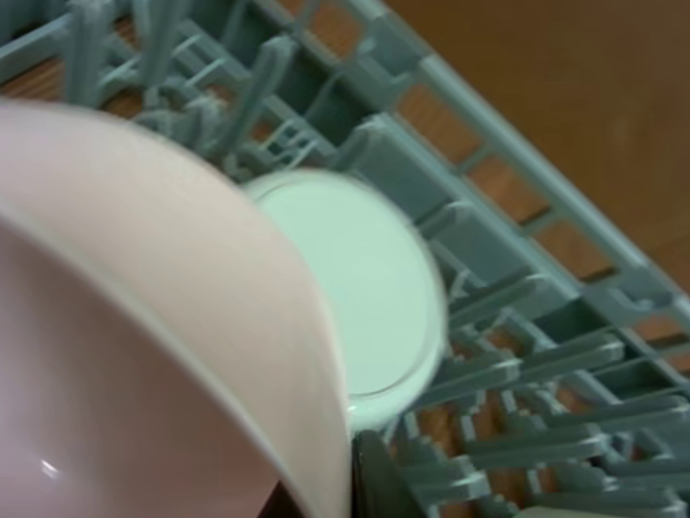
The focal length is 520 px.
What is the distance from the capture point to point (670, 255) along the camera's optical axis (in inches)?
16.75

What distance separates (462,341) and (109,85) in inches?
8.95

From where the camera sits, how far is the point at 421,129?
0.891 ft

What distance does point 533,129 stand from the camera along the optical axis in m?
0.405

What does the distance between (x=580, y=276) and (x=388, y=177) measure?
0.408ft

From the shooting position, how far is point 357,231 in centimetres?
18.7

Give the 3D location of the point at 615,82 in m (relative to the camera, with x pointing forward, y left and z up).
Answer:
(0.357, -0.187, 0.122)

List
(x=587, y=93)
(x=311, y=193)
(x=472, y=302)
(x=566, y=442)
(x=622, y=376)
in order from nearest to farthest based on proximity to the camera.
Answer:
(x=311, y=193) < (x=566, y=442) < (x=472, y=302) < (x=622, y=376) < (x=587, y=93)

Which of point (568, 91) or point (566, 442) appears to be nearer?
point (566, 442)

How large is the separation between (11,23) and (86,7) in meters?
0.087

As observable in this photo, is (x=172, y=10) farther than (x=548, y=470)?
No

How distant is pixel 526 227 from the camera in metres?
0.278

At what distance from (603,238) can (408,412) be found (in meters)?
0.135

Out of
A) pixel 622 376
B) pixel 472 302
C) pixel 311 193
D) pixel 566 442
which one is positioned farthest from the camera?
pixel 622 376

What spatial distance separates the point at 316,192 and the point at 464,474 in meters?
0.112

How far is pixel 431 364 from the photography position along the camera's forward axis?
0.186 m

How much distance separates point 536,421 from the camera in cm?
27.7

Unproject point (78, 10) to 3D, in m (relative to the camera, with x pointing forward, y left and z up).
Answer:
(0.182, 0.094, 0.088)

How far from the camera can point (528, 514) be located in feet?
0.810

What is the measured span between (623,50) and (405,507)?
371 mm

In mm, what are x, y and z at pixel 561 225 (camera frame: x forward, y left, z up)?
(279, -117, 18)

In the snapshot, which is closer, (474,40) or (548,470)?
(548,470)

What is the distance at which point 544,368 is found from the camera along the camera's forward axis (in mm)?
273
